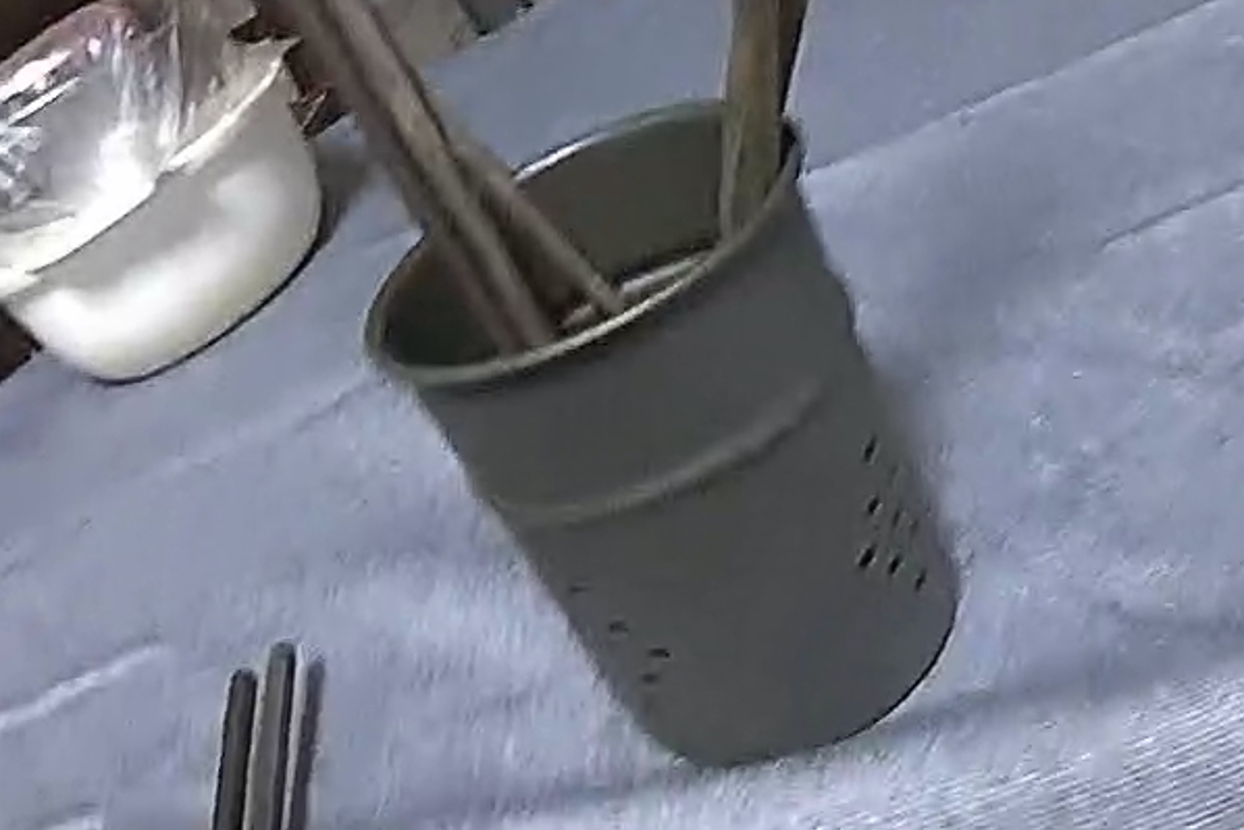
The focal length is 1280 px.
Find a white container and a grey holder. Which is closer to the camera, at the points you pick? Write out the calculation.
White container: pixel (136, 296), depth ~ 54.3 cm
Grey holder: pixel (702, 475), depth ~ 20.5 cm
Compare the depths: 20.5 < 54.3
Answer: grey holder
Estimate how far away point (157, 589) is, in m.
0.42
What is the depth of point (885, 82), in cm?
45.4
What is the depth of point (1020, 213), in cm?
34.7
